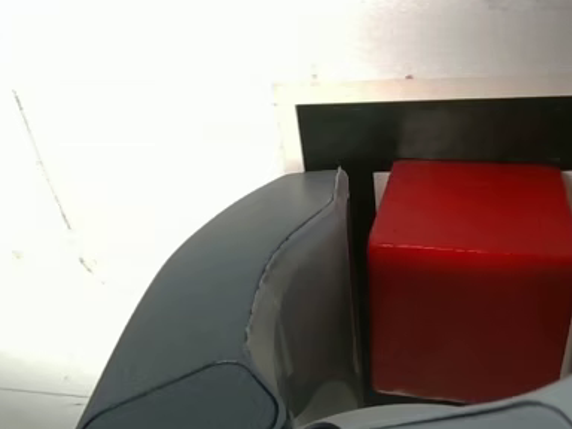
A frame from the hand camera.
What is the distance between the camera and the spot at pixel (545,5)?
around 12 cm
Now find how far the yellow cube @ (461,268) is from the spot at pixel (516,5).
no yellow cube in this image
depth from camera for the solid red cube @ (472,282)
around 11 cm
